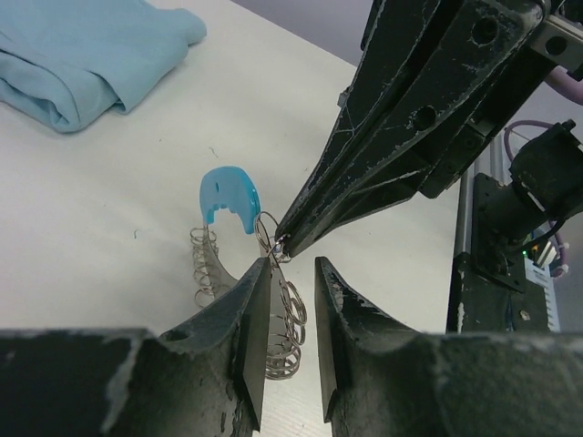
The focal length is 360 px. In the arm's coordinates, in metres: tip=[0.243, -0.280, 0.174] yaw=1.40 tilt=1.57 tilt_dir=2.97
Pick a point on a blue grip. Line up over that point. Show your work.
Blue grip: at (228, 187)
Spot straight below the gripper: (237, 373)
Offset right in the picture ≈ -0.031 m
Offset up in the picture ≈ 0.060 m
Picture right, in the arm's axes = (cos(yaw), sin(yaw)) = (cos(1.40), sin(1.40)) = (0.170, 0.985)
Picture up, in the arm's axes = (-sin(yaw), cos(yaw)) = (-0.985, 0.170)
Move = offset right × picture right + offset up × picture up = -0.031 × (0.170, 0.985) + 0.060 × (-0.985, 0.170) = (-0.064, -0.020) m
Goal = tip + move = (0.243, -0.280) + (-0.064, -0.020) = (0.179, -0.300) m
Length of the move = √((-0.064)² + (-0.020)²) = 0.067 m
Lined up before the move (within 0.02 m)? 0.067 ≥ 0.02, so no
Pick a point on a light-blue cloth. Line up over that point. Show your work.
Light-blue cloth: at (77, 58)
Spot straight below the gripper: (237, 373)
Offset right in the picture ≈ -0.204 m
Offset up in the picture ≈ 0.282 m
Picture right, in the arm's axes = (cos(yaw), sin(yaw)) = (cos(1.40), sin(1.40)) = (0.170, 0.985)
Picture up, in the arm's axes = (-sin(yaw), cos(yaw)) = (-0.985, 0.170)
Move = offset right × picture right + offset up × picture up = -0.204 × (0.170, 0.985) + 0.282 × (-0.985, 0.170) = (-0.312, -0.153) m
Goal = tip + move = (0.243, -0.280) + (-0.312, -0.153) = (-0.069, -0.433) m
Length of the move = √((-0.312)² + (-0.153)²) = 0.347 m
Lined up before the move (within 0.02 m)? 0.347 ≥ 0.02, so no
